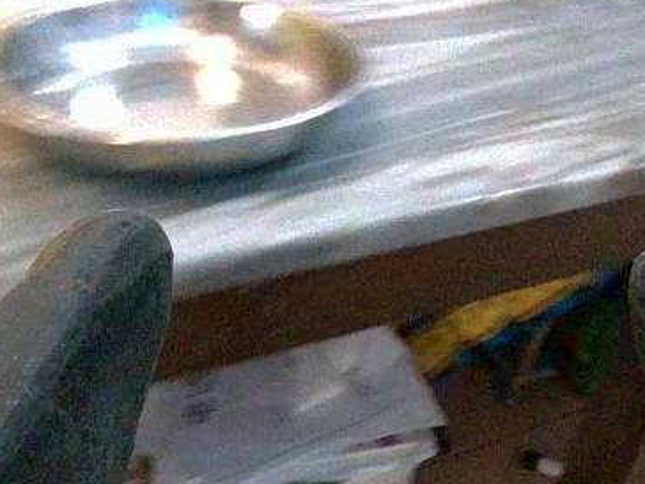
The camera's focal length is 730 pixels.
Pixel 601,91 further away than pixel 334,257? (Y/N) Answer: Y
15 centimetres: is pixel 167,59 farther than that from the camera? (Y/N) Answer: Y
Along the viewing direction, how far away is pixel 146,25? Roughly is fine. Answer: That's 36 centimetres.
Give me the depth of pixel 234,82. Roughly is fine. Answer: I'd estimate 35 centimetres.
